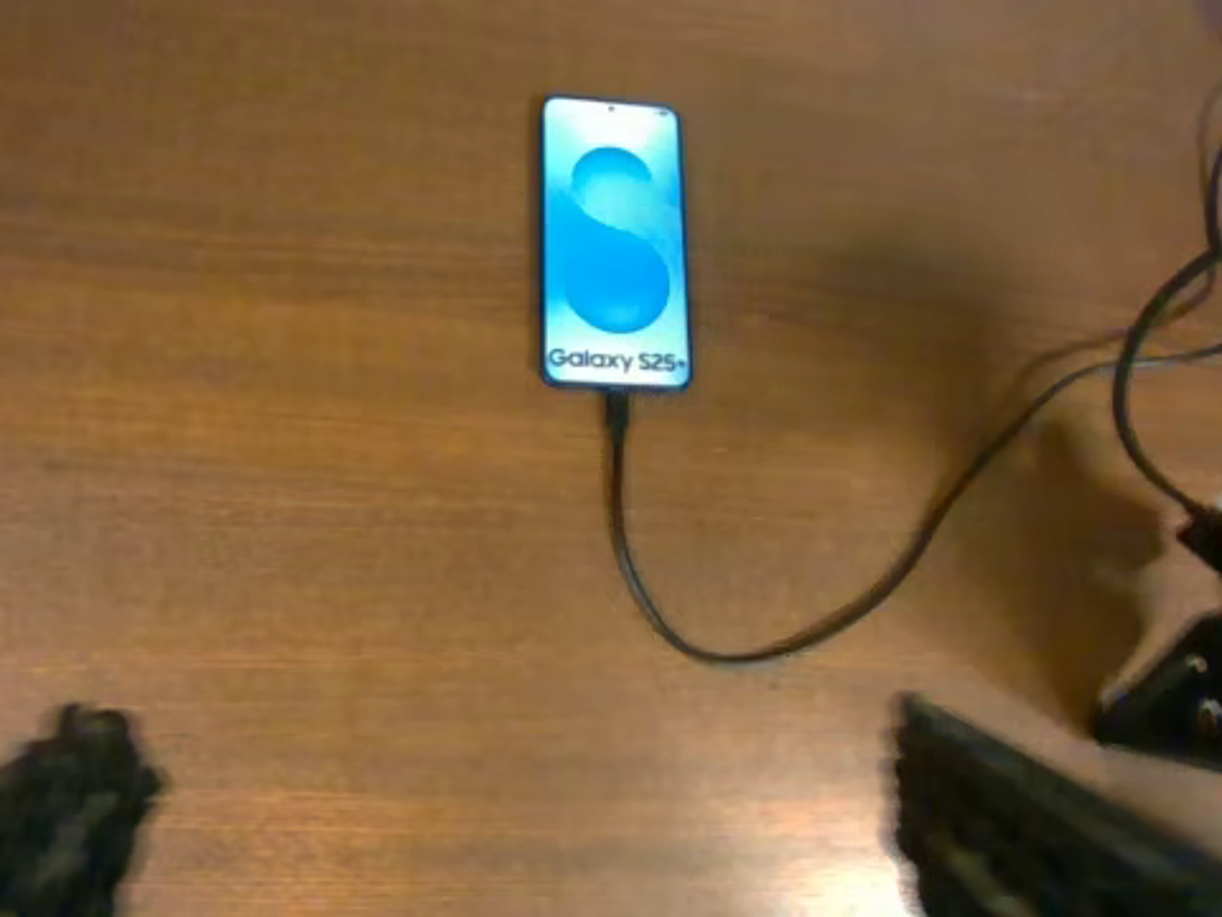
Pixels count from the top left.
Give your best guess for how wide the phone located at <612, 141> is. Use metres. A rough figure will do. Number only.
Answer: 0.07
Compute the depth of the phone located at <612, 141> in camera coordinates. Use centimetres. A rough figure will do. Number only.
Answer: 43
